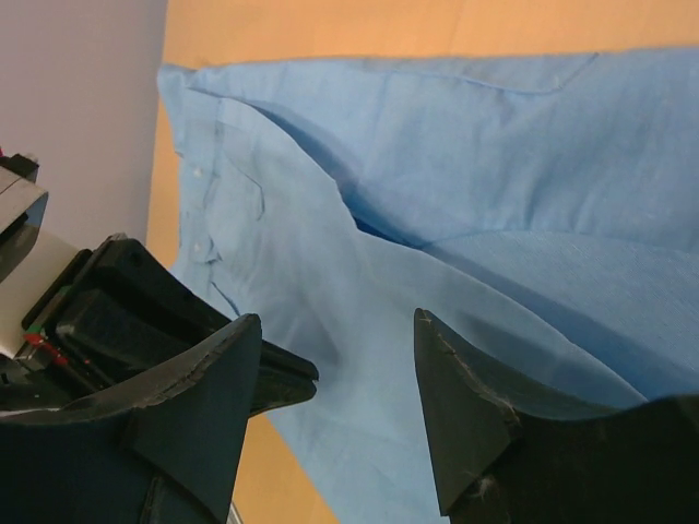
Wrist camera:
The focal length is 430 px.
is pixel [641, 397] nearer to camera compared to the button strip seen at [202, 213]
yes

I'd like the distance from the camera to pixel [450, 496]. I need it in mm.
96 millimeters

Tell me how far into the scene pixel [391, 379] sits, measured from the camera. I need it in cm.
22.6 centimeters

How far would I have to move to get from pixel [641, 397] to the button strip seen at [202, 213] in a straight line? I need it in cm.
42.2 centimeters

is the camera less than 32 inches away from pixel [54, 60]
yes

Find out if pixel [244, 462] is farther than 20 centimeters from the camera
yes

